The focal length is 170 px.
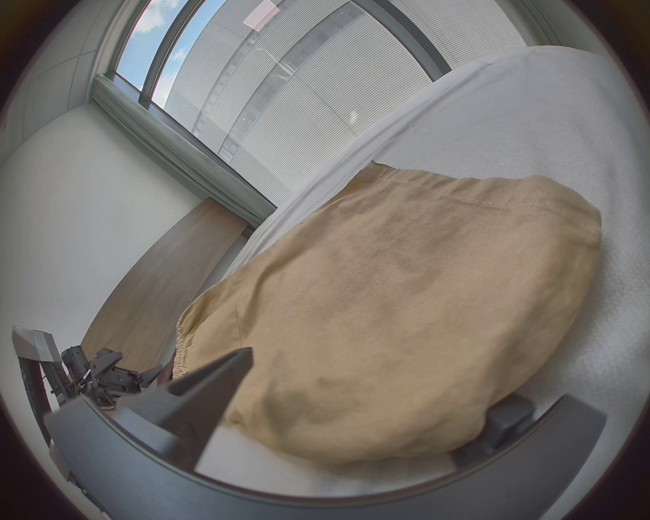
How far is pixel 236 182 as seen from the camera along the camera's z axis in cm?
108.3

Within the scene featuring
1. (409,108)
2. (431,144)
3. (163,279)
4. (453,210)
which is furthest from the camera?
(163,279)

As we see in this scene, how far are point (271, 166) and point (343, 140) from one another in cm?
53.3

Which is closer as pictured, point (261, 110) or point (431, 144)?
point (431, 144)

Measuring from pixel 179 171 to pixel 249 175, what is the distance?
1.845 ft

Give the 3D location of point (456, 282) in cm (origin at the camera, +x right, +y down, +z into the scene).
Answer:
(5.5, 0.9, 6.3)

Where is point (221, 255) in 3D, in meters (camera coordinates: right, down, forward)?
(-0.681, -0.034, 1.058)

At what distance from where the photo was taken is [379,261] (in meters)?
0.104

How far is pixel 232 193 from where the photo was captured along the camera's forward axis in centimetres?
111.3

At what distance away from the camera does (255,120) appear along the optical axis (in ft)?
2.995

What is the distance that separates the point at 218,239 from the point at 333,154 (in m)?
0.948

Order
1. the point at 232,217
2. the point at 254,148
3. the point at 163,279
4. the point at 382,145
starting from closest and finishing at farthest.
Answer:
the point at 382,145 → the point at 163,279 → the point at 254,148 → the point at 232,217

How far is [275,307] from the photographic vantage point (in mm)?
153

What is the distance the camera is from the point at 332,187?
0.350 meters

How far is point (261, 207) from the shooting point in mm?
1221

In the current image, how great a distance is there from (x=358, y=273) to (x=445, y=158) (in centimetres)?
13.4

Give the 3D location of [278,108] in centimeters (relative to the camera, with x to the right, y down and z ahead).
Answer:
(-28.1, -93.7, 84.9)

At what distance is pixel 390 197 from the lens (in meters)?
0.145

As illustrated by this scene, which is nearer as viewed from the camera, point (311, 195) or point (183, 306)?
point (311, 195)

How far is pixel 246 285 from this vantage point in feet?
0.765

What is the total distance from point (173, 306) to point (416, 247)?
42.69 inches

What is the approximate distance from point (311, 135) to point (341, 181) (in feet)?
2.921

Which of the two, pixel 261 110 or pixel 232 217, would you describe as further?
pixel 232 217
